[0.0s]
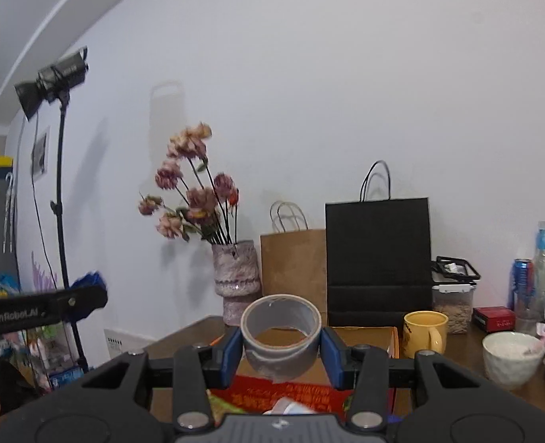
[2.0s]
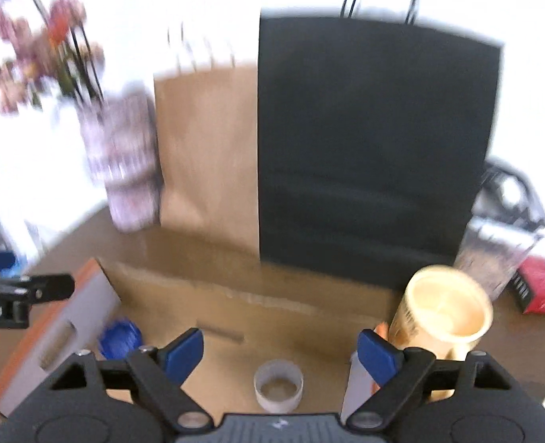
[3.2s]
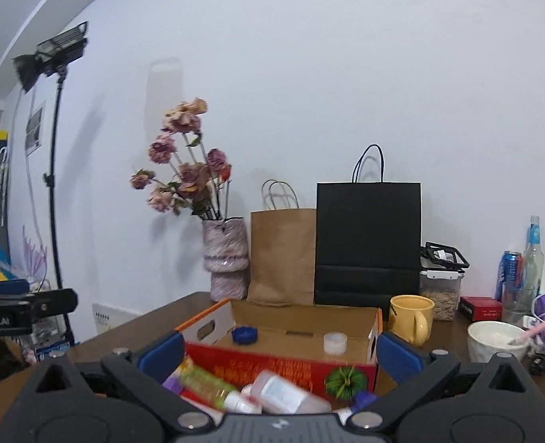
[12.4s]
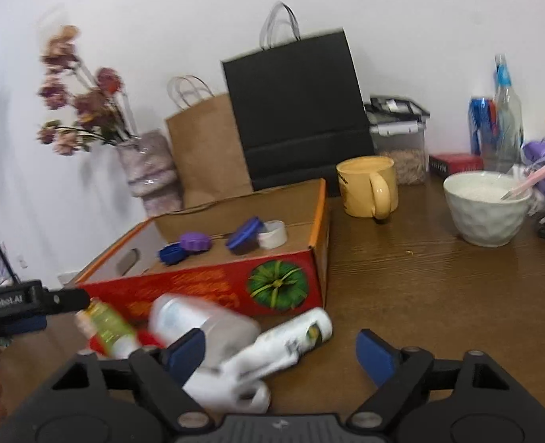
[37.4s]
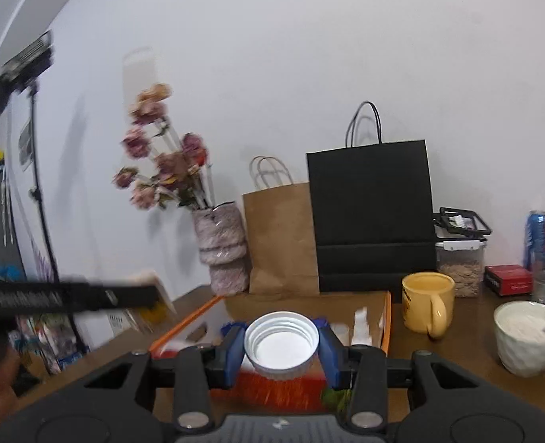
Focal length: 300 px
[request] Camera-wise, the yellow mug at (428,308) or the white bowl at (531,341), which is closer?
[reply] the white bowl
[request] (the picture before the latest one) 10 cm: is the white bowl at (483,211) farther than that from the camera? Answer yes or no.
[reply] yes
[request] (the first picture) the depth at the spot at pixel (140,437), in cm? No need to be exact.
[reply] about 4 cm
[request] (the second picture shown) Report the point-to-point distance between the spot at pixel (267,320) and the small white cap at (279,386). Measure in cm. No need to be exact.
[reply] about 7 cm
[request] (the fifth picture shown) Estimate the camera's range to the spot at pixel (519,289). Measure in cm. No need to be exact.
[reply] about 44 cm
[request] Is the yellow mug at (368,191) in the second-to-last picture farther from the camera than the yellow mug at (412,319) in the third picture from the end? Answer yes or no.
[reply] no
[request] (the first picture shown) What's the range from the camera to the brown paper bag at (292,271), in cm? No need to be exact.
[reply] about 78 cm
